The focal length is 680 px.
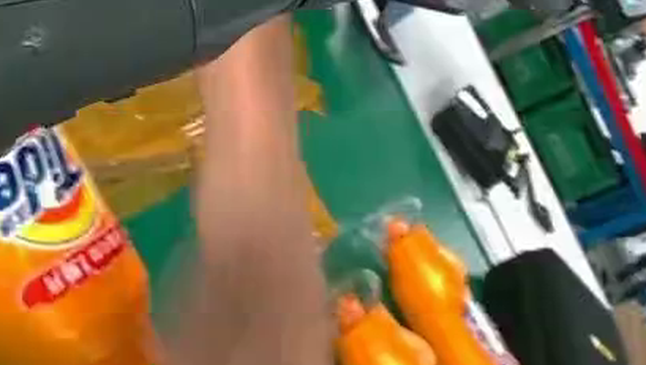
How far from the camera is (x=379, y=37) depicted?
3.027ft

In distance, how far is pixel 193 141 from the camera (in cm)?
50.8

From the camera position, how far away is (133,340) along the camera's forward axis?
0.323 meters

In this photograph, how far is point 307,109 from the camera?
0.688 m
